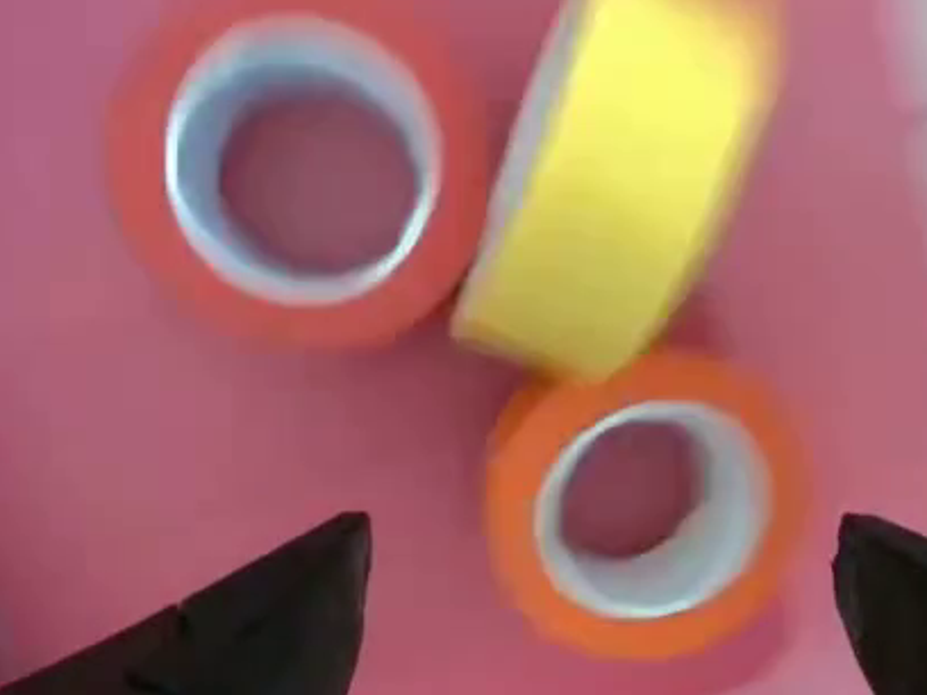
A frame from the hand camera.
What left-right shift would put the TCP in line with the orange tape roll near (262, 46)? Left by 5.0 centimetres.
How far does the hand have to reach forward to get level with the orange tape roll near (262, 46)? Roughly 2.5 centimetres.
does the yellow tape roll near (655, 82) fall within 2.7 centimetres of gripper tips Nope.
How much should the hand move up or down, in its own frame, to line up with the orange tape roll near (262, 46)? Up by 6.9 centimetres.
